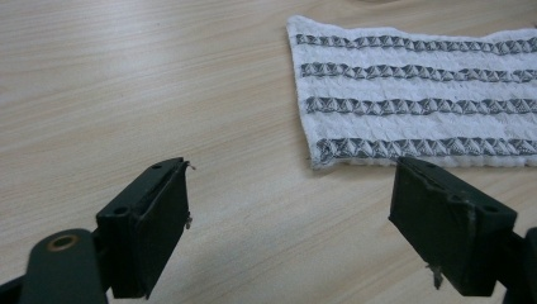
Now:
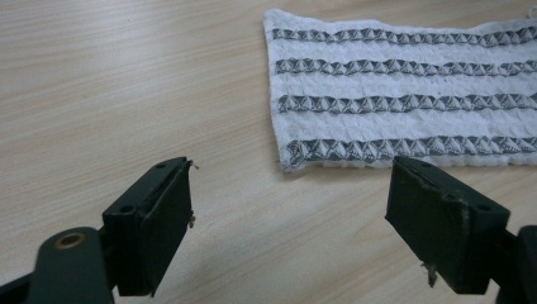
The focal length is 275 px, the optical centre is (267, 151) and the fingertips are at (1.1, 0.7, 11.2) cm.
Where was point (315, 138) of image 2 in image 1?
[342, 137]
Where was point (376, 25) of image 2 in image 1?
[394, 33]
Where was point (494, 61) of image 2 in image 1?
[507, 68]
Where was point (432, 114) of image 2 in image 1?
[451, 117]
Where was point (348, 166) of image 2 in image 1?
[374, 164]
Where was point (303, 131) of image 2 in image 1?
[331, 130]
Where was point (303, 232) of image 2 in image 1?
[334, 224]
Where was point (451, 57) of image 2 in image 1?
[466, 64]
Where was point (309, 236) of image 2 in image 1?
[340, 228]
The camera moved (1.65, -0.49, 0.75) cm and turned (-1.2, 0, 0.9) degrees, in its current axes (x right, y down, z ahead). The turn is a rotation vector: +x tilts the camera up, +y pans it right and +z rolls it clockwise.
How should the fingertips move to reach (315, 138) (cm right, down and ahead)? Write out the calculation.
Same point in image 1: (342, 137)
Lens distortion: small
Corrected for the turn = (342, 137) rotated by (1.2, 0, -0.9) degrees = (342, 130)
Shift in x = 342 - 315 = 27 px
Pixels from centre = 342 - 267 = 75 px
Depth = (focal length · move right - pixels from centre · move ahead) / shift = (275 · 1.65 - 75 · 0.75) / 27 = (453.75 - 56.25) / 27 = 397.5 / 27 = 14.7 cm
Right of the camera = (x - centre x) · depth / focal length = (315 - 267) · 14.7 / 275 = 2.6 cm
Down from the camera = (y - centre y) · depth / focal length = (138 - 151) · 14.7 / 275 = -0.7 cm
From the fingertips = (right, down, depth) - fingertips = (2.6, -0.7, 14.7) - (1.1, 0.7, 11.2) = (1.5, -1.4, 3.5) cm
Between the fingers? no
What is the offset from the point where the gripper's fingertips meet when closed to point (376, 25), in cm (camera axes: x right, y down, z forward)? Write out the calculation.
Same point in image 1: (394, 33)
Lens distortion: small
Corrected for the turn = (394, 33) rotated by (1.2, 0, -0.9) degrees = (393, 24)
Shift in x = 393 - 376 = 17 px
Pixels from centre = 393 - 267 = 126 px
Depth = (focal length · move right - pixels from centre · move ahead) / shift = (275 · 1.65 - 126 · 0.75) / 17 = (453.75 - 94.5) / 17 = 359.25 / 17 = 21.1 cm
Right of the camera = (x - centre x) · depth / focal length = (376 - 267) · 21.1 / 275 = 8.4 cm
Down from the camera = (y - centre y) · depth / focal length = (25 - 151) · 21.1 / 275 = -9.7 cm
From the fingertips = (right, down, depth) - fingertips = (8.4, -9.7, 21.1) - (1.1, 0.7, 11.2) = (7.3, -10.4, 9.9) cm
Between the fingers? no
